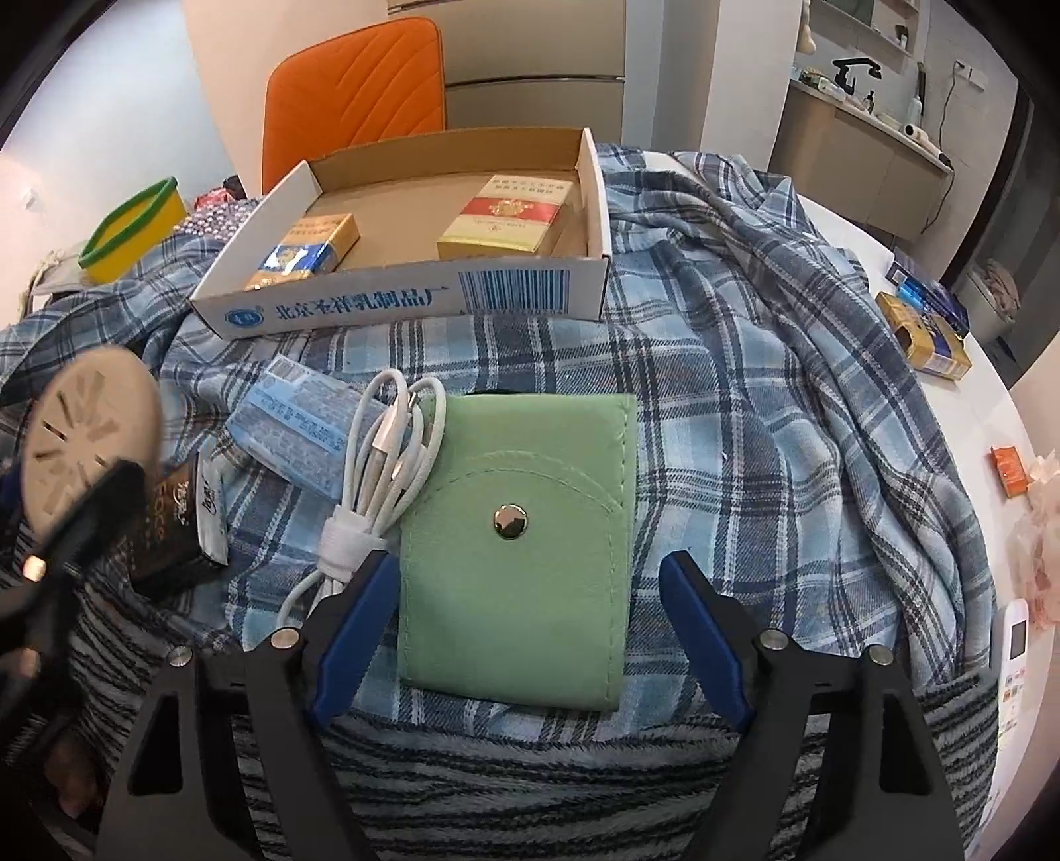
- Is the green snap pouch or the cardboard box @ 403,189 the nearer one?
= green snap pouch
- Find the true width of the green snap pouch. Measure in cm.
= 6.8
